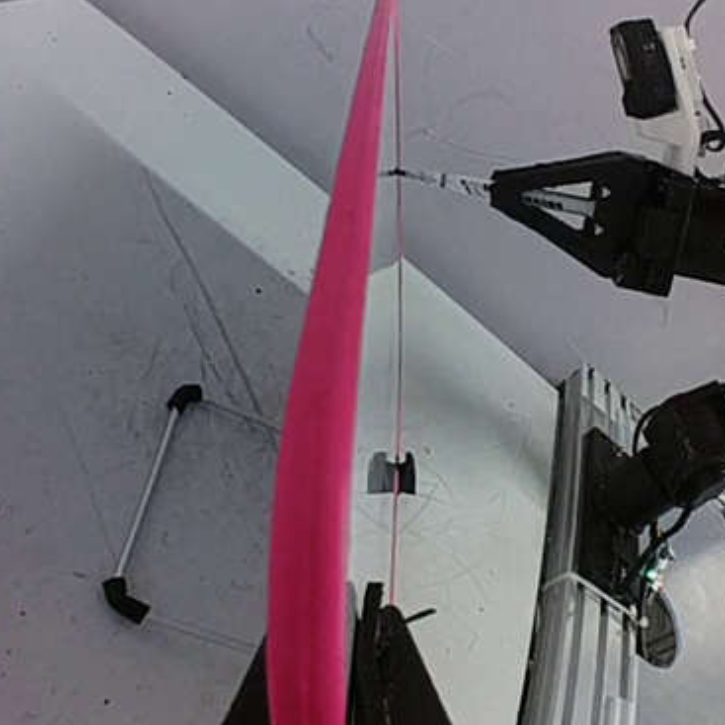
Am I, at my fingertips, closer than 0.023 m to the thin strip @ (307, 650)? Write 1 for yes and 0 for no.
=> 0
